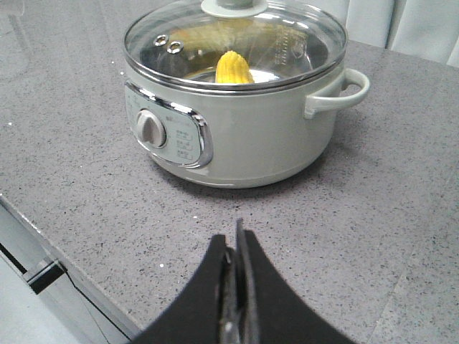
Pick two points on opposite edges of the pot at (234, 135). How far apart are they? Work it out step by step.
True size ≈ 23.1 cm
Opposite edges: (125, 94), (366, 94)
Apparent size = 366 - 125 = 241 px
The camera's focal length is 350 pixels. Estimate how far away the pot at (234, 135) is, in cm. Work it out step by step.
Depth = focal length × true size / apparent size = 350 × 23.1 / 241 = 33.5 cm
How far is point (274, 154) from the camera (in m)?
0.351
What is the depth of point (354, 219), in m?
0.372
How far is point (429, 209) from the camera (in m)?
0.380
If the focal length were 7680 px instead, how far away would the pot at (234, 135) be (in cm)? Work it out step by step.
Depth = focal length × true size / apparent size = 7680 × 23.1 / 241 = 736.1 cm
